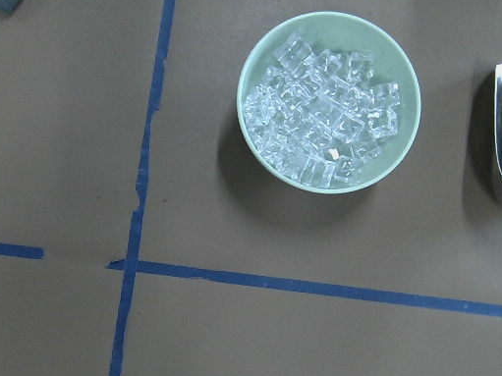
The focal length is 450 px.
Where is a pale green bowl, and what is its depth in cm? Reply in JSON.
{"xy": [336, 30], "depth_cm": 34.5}
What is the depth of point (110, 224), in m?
0.377
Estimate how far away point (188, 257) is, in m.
0.377
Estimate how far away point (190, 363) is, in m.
0.372
